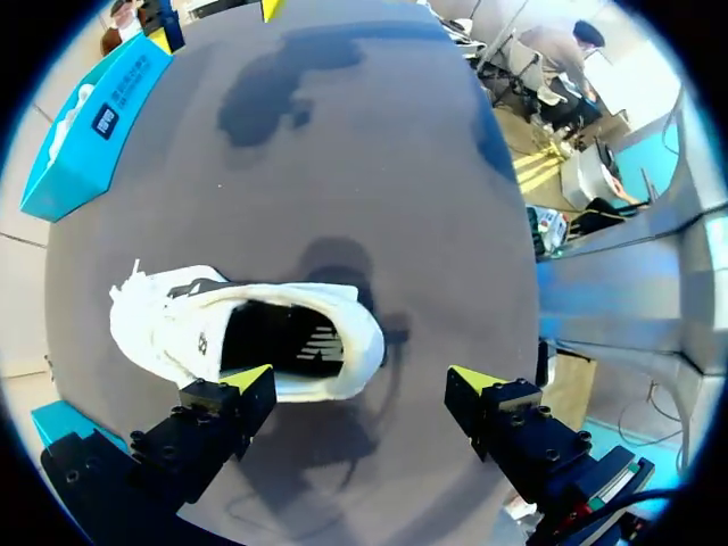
From the lens, pixel (x=332, y=138) is about 0.25 m away.
The 3D distance between pixel (x=430, y=307) and pixel (x=283, y=245) comes to 0.16 m.
The distance between the lens and pixel (x=201, y=140) is 0.23 m.
Pixel (x=201, y=140) and pixel (x=478, y=258) are 0.38 m apart.
The camera is separated from pixel (x=478, y=258) by 0.26 m.
